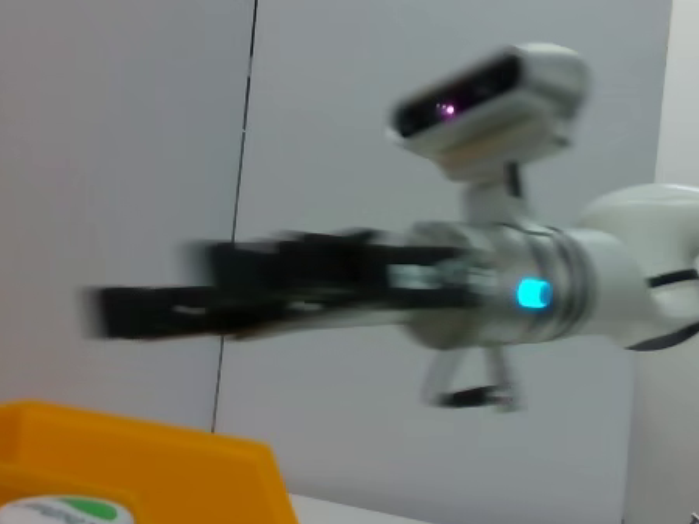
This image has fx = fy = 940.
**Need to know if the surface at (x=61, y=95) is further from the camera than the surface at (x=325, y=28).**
no

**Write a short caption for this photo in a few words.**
Blurred robot arm near an orange bin

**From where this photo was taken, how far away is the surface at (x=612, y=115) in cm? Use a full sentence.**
The distance from the camera to the surface at (x=612, y=115) comes out to 87.0 cm.

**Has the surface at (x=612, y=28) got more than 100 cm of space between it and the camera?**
no

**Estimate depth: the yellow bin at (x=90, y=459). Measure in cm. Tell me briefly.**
The depth of the yellow bin at (x=90, y=459) is 61.1 cm.

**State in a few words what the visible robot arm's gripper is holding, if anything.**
nothing visible

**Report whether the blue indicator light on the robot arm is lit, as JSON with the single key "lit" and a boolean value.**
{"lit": true}

